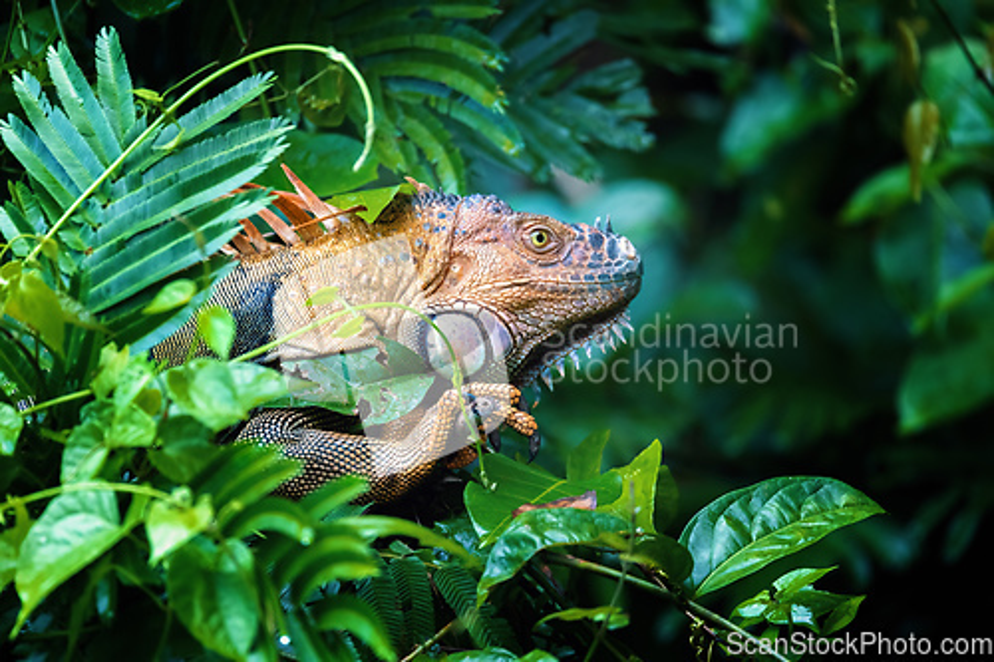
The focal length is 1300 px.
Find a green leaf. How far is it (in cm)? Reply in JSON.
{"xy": [766, 525], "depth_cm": 72.5}
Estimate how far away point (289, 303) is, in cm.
77.6
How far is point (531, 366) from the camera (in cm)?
82.0
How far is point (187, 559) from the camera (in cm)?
57.4
